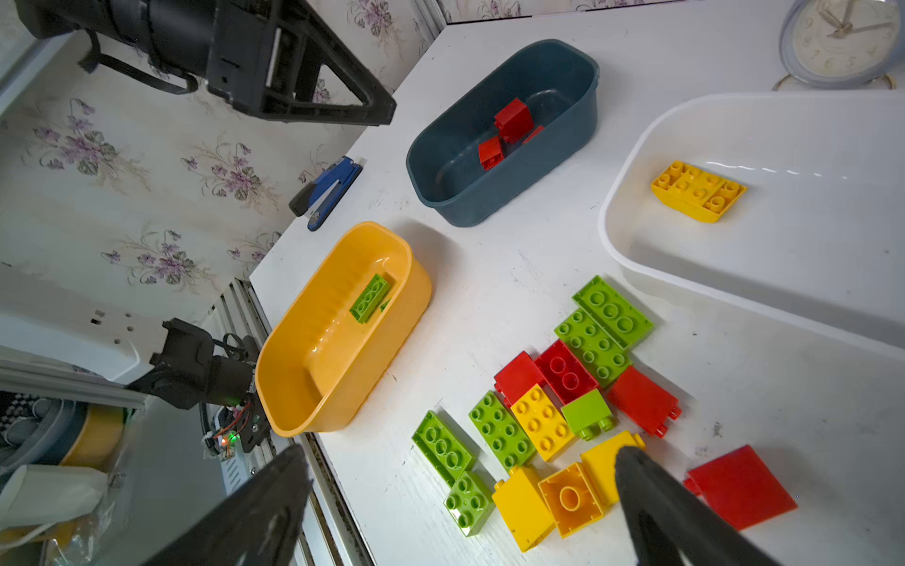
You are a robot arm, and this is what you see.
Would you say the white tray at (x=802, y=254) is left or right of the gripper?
right

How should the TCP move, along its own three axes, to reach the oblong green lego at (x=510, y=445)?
right 1.9 in; down 6.1 in; forward 4.8 in

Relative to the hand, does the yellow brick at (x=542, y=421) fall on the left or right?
right

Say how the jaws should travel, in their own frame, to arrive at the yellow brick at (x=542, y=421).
right 2.8 in; down 5.0 in; forward 4.8 in

